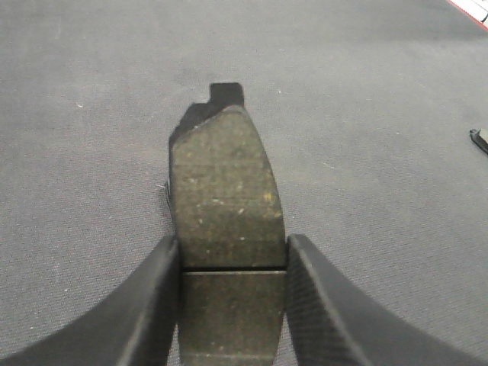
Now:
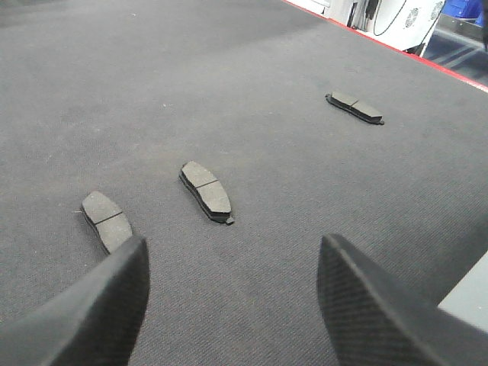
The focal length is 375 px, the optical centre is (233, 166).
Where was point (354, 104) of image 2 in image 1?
out of view
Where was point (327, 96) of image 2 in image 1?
[472, 132]
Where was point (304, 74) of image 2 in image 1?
[450, 96]
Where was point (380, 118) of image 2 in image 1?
out of view
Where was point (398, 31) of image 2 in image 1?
out of view
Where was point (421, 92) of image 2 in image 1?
out of view
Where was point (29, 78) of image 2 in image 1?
[155, 26]
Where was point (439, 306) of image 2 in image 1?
out of view
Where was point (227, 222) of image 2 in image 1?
hidden
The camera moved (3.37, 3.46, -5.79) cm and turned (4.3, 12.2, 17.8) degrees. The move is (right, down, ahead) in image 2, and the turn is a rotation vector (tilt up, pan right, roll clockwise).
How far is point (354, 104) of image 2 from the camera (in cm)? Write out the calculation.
Match in image 1: out of view, so can't triangulate
Depth by eye: about 66.7 cm
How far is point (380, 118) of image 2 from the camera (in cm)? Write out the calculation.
Match in image 1: out of view, so can't triangulate
Depth by eye: about 64.7 cm
